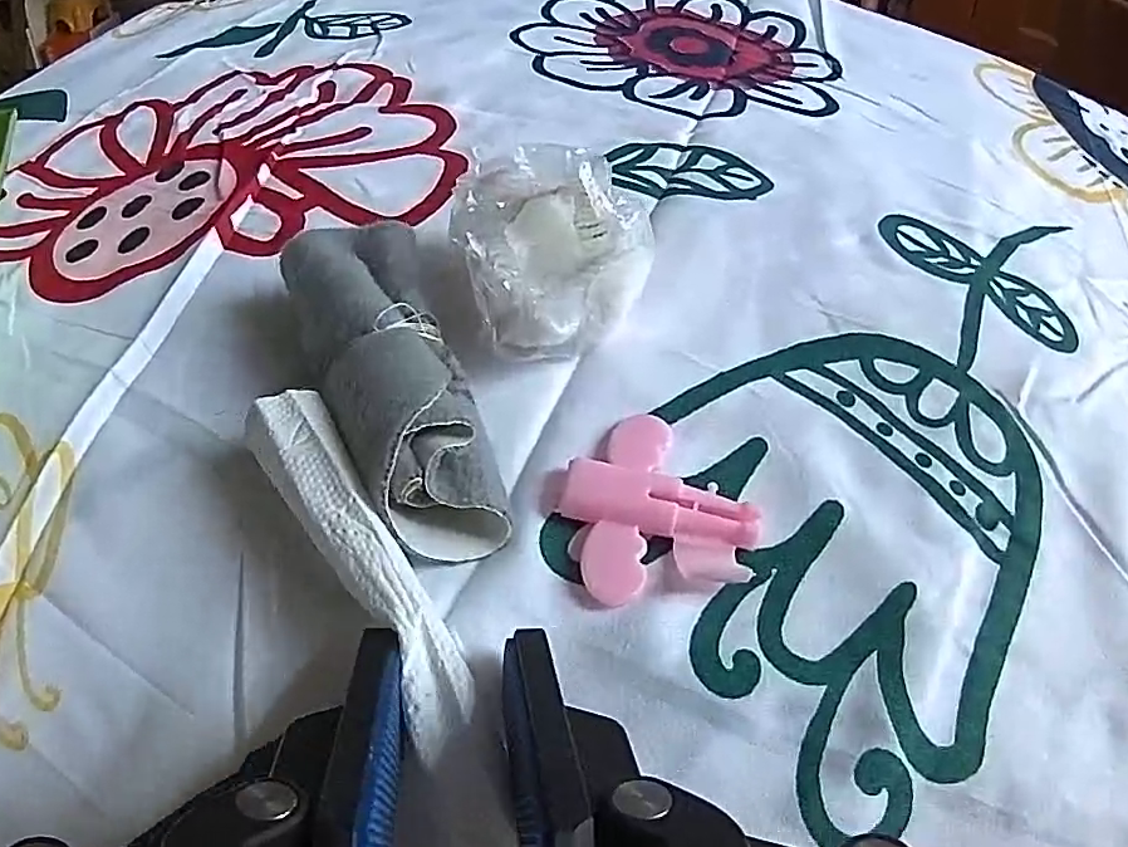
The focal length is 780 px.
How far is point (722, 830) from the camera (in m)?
0.071
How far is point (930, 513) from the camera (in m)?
0.139
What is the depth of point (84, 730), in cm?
12.3
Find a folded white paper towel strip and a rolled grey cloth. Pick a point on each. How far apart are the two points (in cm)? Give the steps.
Folded white paper towel strip: pixel (351, 509), depth ≈ 13.8 cm
Rolled grey cloth: pixel (395, 383), depth ≈ 14.3 cm
Offset across the image ≈ 2.4 cm
Depth offset = 14.3 − 13.8 = 0.5 cm
Distance = √(offset across the image² + depth offset²) = √(2.4² + 0.5²) = 2.5 cm
